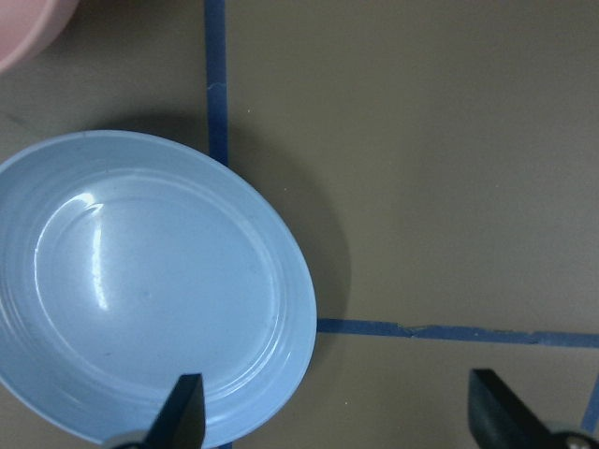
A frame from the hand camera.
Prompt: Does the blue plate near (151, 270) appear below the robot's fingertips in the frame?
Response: No.

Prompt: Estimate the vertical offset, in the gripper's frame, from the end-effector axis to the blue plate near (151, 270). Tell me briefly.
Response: Approximately 21 millimeters up.

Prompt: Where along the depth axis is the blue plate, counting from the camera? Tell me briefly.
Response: 250 millimeters, roughly.

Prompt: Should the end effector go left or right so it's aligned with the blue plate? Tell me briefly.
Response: Left, judging by the image.

